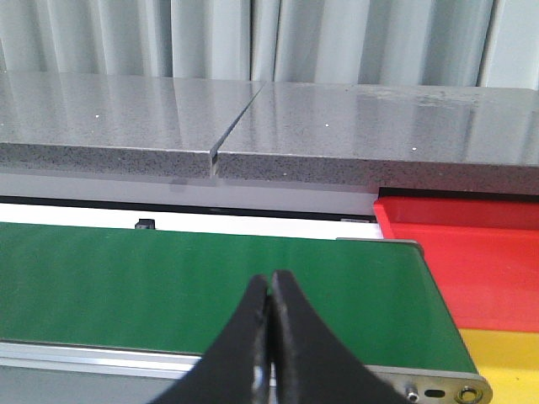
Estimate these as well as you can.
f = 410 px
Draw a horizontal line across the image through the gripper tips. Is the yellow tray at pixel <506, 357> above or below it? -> Below.
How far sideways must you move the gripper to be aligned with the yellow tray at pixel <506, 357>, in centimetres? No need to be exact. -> Right by 19 cm.
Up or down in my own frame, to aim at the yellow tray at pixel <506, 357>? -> Down.
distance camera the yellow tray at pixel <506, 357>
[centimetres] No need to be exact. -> 34 cm.
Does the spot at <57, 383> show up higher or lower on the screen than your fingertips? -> Lower.
